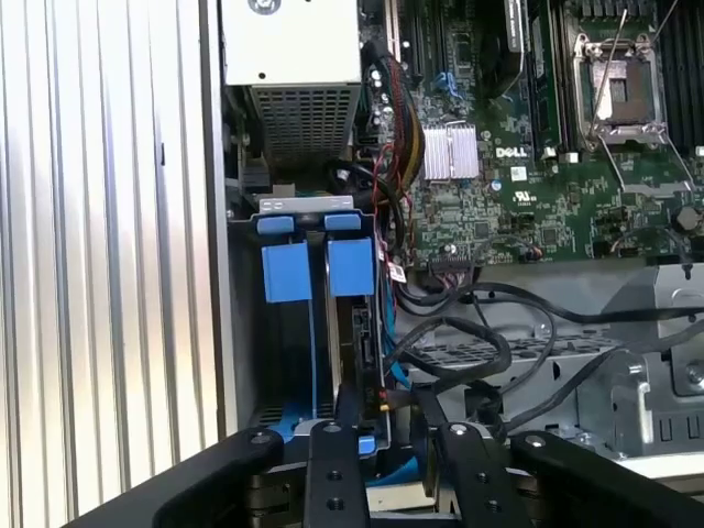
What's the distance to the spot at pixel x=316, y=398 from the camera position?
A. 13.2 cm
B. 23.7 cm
B

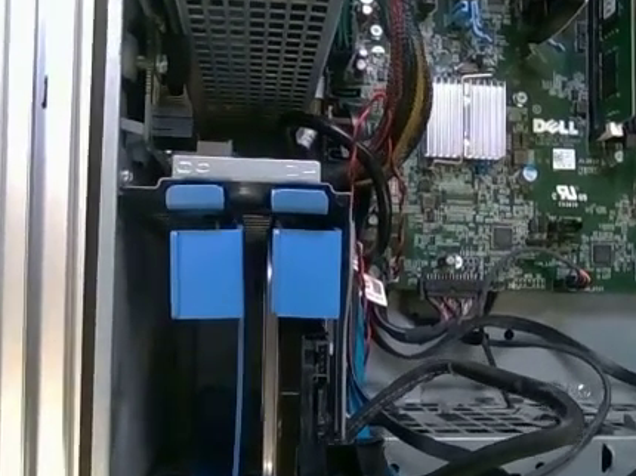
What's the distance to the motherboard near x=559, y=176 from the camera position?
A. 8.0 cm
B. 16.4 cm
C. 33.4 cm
C

